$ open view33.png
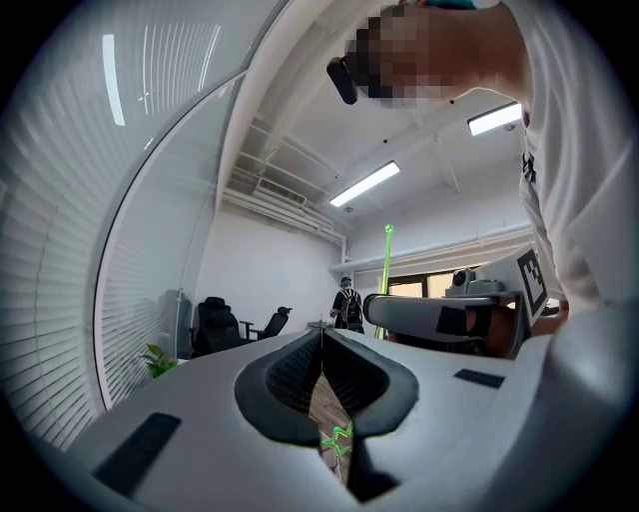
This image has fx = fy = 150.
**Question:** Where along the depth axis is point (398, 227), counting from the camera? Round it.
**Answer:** 2.9 m

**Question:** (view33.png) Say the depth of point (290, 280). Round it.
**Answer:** 3.0 m

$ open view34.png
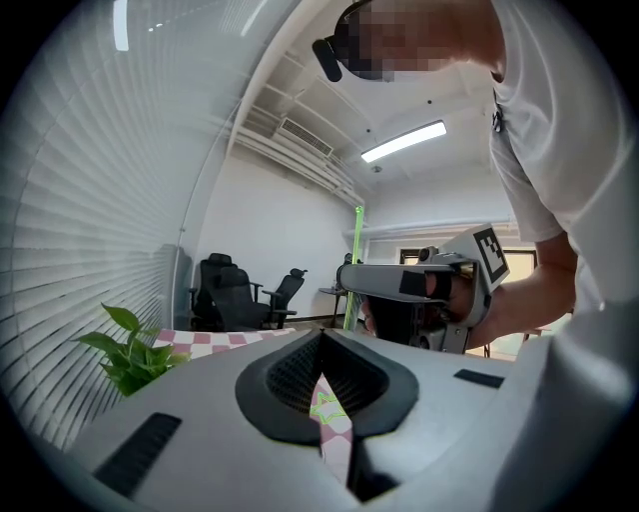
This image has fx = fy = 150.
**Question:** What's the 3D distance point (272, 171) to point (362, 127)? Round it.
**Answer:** 1.7 m

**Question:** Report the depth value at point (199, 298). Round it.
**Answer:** 1.5 m

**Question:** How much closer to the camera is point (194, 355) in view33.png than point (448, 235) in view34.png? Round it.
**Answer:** 0.5 m

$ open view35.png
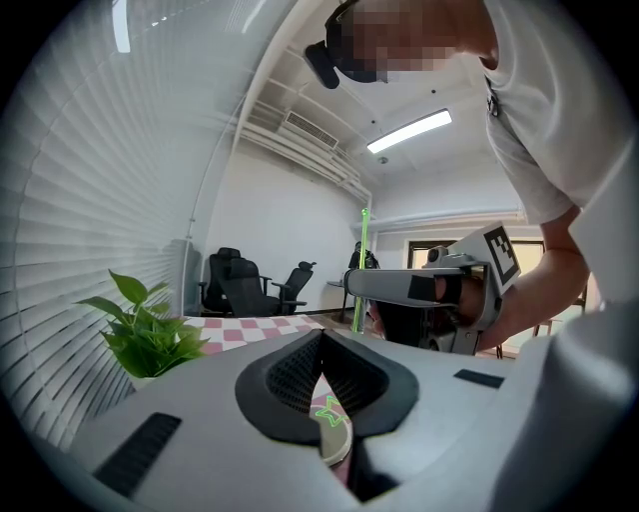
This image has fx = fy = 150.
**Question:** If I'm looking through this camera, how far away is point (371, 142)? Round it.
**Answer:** 1.7 m

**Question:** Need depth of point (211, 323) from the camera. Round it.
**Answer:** 0.5 m

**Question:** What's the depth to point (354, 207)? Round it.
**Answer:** 3.4 m

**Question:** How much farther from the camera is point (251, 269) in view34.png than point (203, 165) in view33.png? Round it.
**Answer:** 1.4 m

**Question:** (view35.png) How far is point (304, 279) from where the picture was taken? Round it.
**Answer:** 2.0 m

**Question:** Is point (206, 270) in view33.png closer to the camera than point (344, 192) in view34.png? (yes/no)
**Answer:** Yes

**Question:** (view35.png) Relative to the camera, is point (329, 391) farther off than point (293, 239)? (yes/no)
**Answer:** No

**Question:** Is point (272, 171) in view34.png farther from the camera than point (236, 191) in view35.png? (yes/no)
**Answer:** Yes

